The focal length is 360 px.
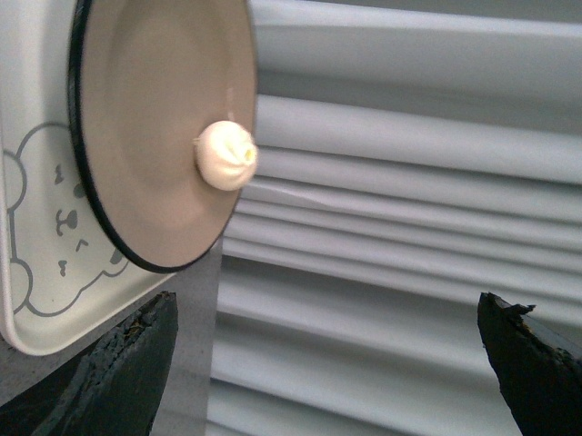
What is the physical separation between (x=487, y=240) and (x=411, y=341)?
15.4cm

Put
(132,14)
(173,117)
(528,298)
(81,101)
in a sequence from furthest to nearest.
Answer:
(528,298) → (173,117) → (132,14) → (81,101)

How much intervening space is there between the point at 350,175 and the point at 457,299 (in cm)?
19.4

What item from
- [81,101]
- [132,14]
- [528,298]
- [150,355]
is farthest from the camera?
[528,298]

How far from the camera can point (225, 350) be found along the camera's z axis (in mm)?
536

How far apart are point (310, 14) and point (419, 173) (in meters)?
0.217

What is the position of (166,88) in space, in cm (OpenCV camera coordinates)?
(-9.0, -9.7, 26.0)

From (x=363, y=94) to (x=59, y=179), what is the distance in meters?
0.349

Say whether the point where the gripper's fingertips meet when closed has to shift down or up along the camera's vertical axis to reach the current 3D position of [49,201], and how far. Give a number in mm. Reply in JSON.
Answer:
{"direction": "up", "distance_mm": 34}

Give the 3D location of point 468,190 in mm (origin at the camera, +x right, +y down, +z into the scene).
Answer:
(192, -35, 390)

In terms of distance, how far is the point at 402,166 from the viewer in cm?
40.5

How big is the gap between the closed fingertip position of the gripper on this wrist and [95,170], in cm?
14.4

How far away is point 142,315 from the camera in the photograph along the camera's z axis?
0.278ft

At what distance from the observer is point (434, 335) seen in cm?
44.9

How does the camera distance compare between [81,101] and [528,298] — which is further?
[528,298]

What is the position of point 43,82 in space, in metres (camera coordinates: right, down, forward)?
(-0.124, -0.070, 0.179)

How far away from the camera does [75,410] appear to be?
2.36 inches

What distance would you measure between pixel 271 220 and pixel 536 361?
1.316ft

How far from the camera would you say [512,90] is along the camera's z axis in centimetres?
38.7

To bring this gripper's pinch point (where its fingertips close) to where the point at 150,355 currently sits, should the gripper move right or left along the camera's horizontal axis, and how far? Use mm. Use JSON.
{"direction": "left", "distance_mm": 40}

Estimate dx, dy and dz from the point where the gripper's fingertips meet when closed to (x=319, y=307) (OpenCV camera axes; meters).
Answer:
(0.030, 0.091, 0.383)

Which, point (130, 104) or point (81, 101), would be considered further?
point (130, 104)

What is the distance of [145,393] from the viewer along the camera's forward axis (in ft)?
0.271

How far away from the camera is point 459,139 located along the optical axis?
383mm

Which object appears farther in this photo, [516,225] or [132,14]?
[516,225]

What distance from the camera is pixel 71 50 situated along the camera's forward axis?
16.0 cm

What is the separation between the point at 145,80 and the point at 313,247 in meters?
0.276
